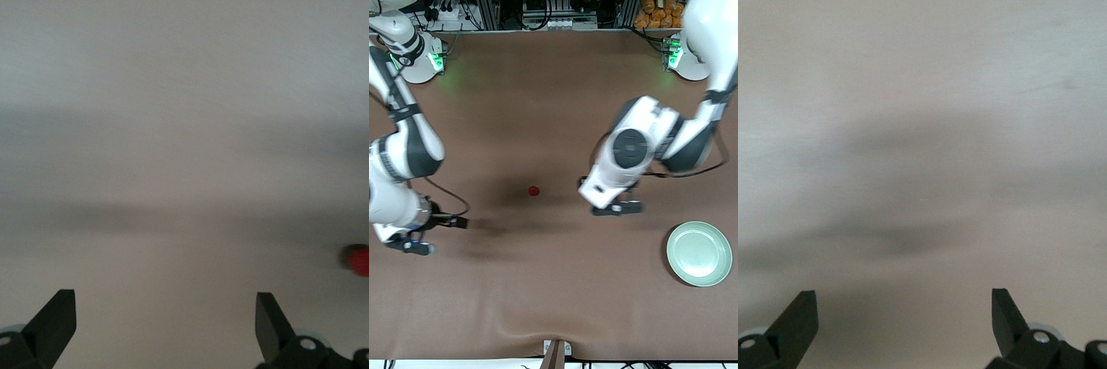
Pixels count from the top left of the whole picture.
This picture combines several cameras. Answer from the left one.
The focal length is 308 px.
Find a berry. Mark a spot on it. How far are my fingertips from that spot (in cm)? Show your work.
Where the fingertips would meet: pixel (166, 309), depth ≈ 16.4 cm
Berry: pixel (364, 260), depth ≈ 30.6 cm
Forward = object depth - fingertip depth = 30.6 - 16.4 = 14.2 cm
Right of the fingertips ≈ 19.0 cm
Down from the fingertips ≈ 0.5 cm
Straight-line distance = √(forward² + right² + down²) = √(14.2² + 19.0² + 0.5²) = 23.7 cm
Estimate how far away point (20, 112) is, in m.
0.286
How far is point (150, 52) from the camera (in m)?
0.270
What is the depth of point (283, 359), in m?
0.097
